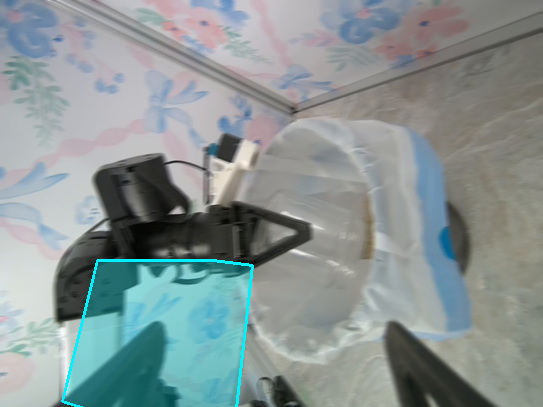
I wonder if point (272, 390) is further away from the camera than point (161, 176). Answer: Yes
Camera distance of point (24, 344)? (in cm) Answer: Around 50.5 cm
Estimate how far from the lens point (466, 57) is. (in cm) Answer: Around 36.6 cm
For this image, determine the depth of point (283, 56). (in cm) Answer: Around 54.7 cm
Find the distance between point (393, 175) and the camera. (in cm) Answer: Around 18.3 cm
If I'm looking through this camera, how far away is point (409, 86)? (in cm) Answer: Around 44.3 cm
